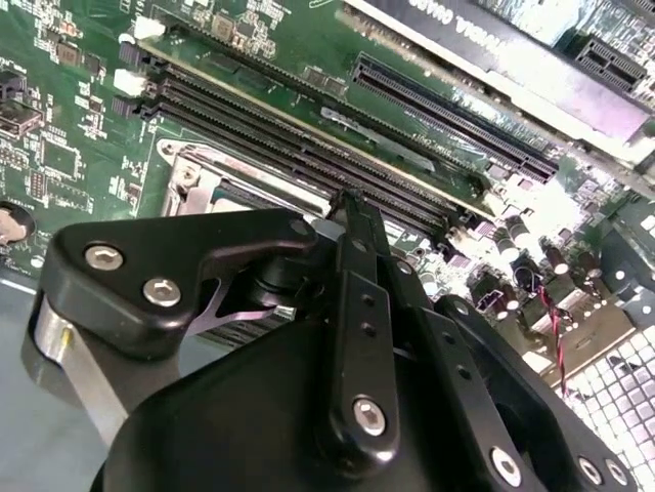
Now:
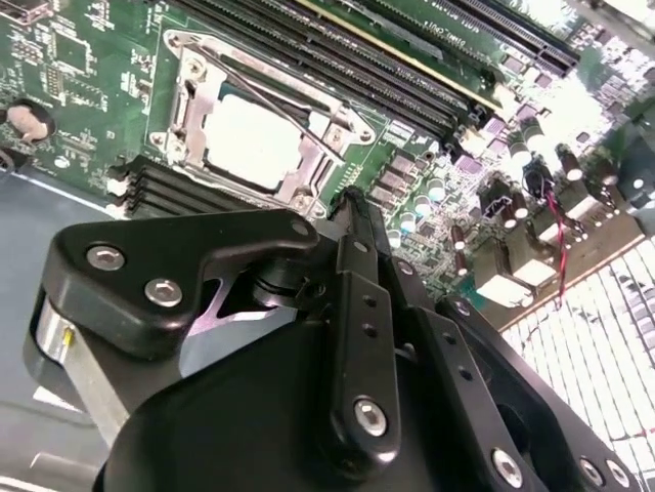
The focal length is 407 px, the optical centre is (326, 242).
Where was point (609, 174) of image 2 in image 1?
[593, 268]
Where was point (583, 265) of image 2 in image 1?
[579, 357]
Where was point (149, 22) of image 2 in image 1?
[143, 132]
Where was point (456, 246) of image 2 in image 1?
hidden
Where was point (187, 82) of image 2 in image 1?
[179, 187]
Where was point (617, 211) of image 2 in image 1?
[604, 302]
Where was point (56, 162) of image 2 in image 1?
[32, 262]
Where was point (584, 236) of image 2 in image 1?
[575, 325]
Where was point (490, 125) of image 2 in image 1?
[481, 228]
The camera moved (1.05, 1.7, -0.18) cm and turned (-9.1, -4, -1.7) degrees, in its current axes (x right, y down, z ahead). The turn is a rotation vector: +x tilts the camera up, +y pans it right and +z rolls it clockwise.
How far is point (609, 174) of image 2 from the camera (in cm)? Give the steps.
Same point in image 1: (593, 268)
Lens distortion: small
With the camera's turn undone = (593, 268) rotated by (9.1, 4, 1.7) degrees = (636, 212)
Shift in y = 212 - 174 = 38 px
Pixels from centre = 212 - 242 = -30 px
Depth = (focal length × move down - pixels from centre × move ahead) / shift = (407 × 1.7 - (-30) × (-0.18)) / 38 = (691.9 - 5.4) / 38 = 686.5 / 38 = 18.1 cm
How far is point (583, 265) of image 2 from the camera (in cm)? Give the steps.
Same point in image 1: (579, 357)
Lens distortion: small
With the camera's turn undone = (579, 357) rotated by (9.1, 4, 1.7) degrees = (608, 301)
Shift in y = 301 - 265 = 36 px
Pixels from centre = 301 - 242 = 59 px
Depth = (focal length × move down - pixels from centre × move ahead) / shift = (407 × 1.7 - 59 × (-0.18)) / 36 = (691.9 - (-10.62)) / 36 = 702.52 / 36 = 19.5 cm
